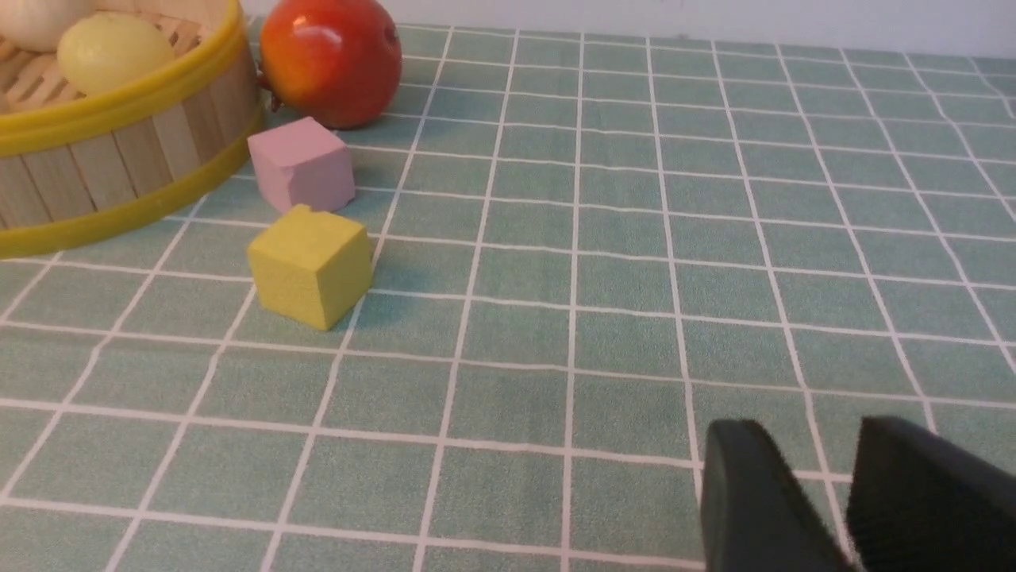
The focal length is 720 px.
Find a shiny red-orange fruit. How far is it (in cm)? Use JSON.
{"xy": [330, 60], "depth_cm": 38.2}
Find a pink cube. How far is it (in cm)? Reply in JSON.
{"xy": [301, 164], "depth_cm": 34.3}
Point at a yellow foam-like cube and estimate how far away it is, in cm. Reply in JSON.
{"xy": [310, 267], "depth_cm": 28.8}
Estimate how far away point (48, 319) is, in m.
0.308
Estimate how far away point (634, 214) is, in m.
0.383
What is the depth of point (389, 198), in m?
0.385
